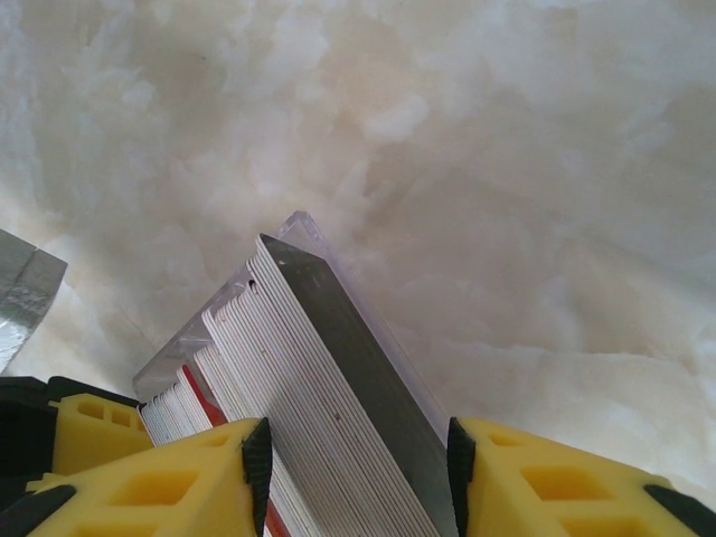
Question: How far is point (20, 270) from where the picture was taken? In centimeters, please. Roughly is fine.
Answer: 11 centimeters

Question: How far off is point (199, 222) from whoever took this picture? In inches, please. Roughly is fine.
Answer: 8 inches

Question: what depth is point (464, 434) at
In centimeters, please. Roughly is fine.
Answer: 8 centimeters

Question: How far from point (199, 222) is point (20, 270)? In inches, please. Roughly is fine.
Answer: 4 inches

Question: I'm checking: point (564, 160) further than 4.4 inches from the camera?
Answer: yep

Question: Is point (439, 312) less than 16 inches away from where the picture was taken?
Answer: yep

